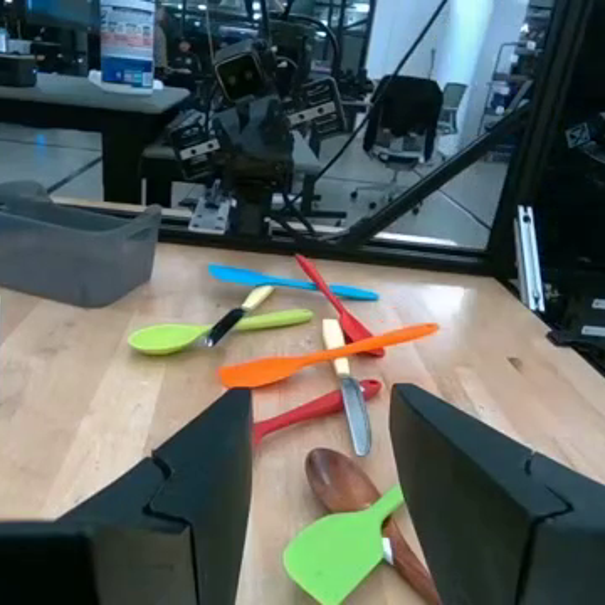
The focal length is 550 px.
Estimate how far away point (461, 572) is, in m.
0.08
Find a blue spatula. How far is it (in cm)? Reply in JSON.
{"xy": [226, 274], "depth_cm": 59.5}
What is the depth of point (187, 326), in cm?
49.8
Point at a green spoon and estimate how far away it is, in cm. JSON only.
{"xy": [335, 552], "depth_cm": 27.8}
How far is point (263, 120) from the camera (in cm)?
54.6
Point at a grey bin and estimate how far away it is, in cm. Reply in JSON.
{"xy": [63, 252], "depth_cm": 51.3}
